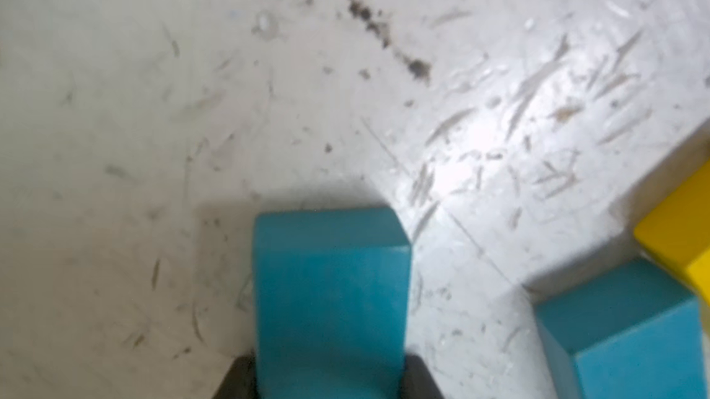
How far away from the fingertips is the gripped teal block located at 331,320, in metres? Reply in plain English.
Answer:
From the end effector fingertips to the gripped teal block located at 331,320 it is 0.025 m.
